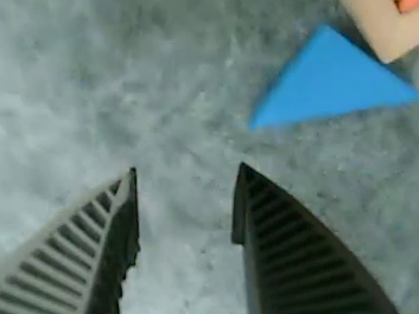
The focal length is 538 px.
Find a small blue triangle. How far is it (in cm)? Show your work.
Location: (329, 82)
Edge pixels: (319, 26), (335, 115)
Size in the image = √((335 - 319)² + (115 - 26)²) = 90 px
True size ≈ 2.4 cm
Distance from the camera = focal length · true size / size in the image = 538 · 2.4 / 90 = 14.3 cm
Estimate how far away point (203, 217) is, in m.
0.16
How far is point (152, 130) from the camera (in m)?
0.16
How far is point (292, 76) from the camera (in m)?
0.14
